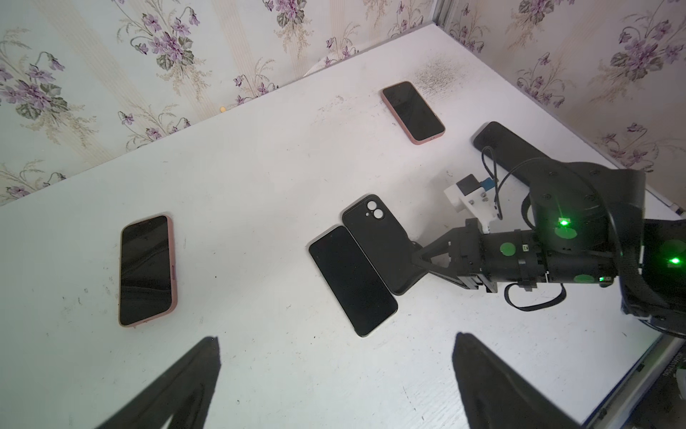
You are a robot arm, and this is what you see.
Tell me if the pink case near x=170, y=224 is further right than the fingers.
Nope

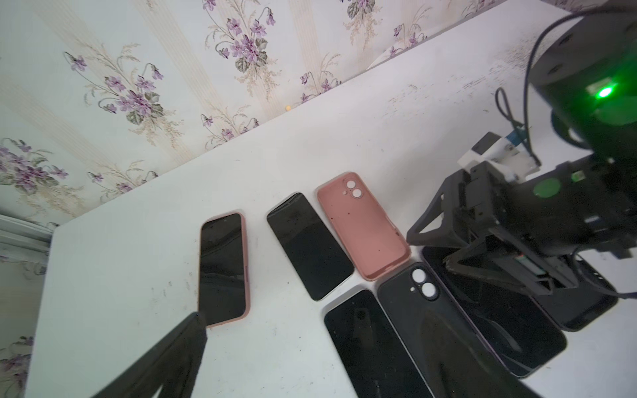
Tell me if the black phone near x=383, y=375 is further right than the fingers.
Yep

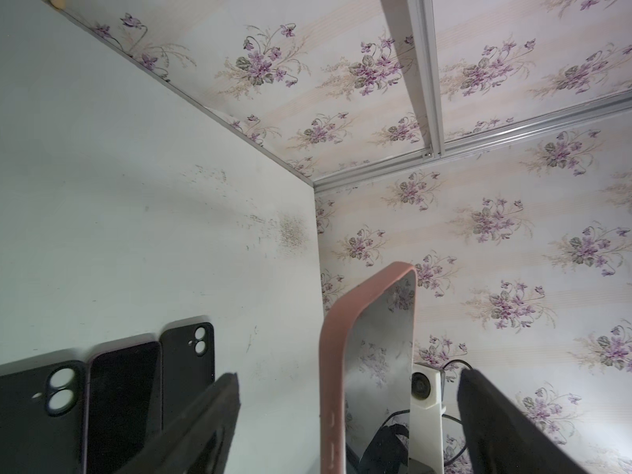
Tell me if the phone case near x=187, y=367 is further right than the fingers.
Nope

